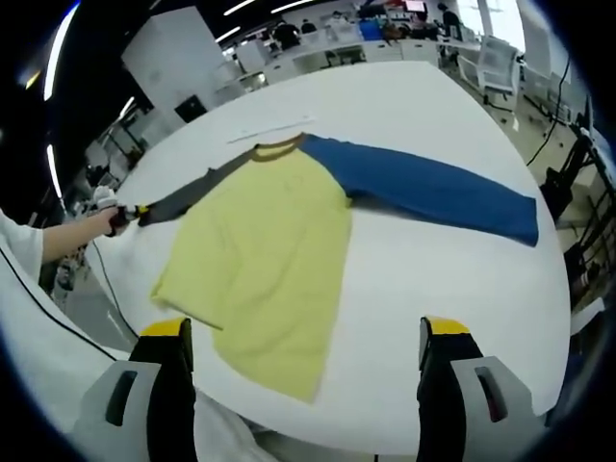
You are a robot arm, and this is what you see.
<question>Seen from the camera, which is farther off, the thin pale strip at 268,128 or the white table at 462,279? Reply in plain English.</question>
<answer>When the thin pale strip at 268,128 and the white table at 462,279 are compared by camera distance, the farther is the thin pale strip.</answer>
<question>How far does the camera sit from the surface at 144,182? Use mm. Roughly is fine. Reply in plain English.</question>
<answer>The surface at 144,182 is at a depth of 802 millimetres.</answer>
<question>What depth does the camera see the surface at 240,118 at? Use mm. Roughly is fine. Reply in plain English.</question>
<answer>The surface at 240,118 appears at a camera distance of 676 millimetres.</answer>
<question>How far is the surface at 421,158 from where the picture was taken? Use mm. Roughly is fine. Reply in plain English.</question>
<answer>The range from the camera to the surface at 421,158 is 269 millimetres.</answer>
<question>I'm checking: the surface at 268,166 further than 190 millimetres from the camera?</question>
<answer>Yes.</answer>
